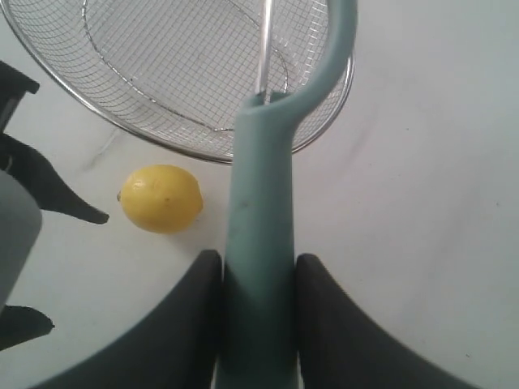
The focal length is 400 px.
How far does the lemon lie from the point of view of this shot (m)?
0.318
Determine whether the lemon is narrower than 0.04 metres. Return a boolean.
False
